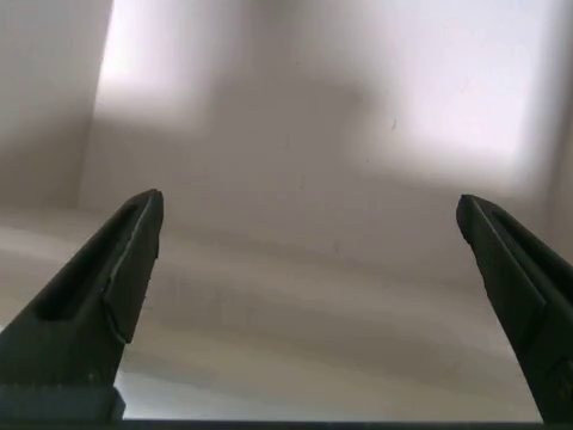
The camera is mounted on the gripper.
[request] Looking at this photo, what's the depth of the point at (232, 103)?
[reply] 29.6 cm
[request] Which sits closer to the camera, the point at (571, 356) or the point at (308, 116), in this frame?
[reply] the point at (571, 356)
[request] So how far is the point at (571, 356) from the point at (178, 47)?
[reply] 29.6 cm
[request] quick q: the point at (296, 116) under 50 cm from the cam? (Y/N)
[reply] Y
